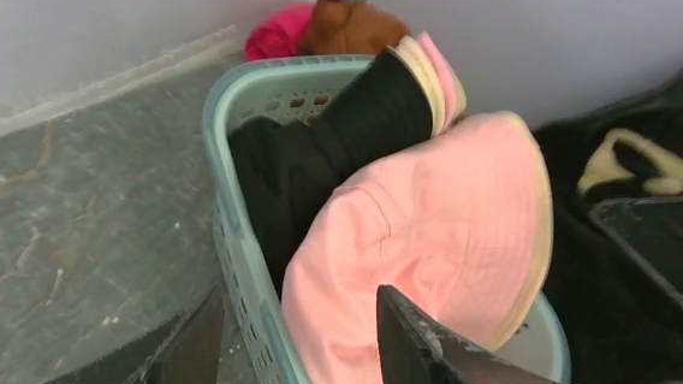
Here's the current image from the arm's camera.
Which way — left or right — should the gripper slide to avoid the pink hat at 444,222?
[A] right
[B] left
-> B
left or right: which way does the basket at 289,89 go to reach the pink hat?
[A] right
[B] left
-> A
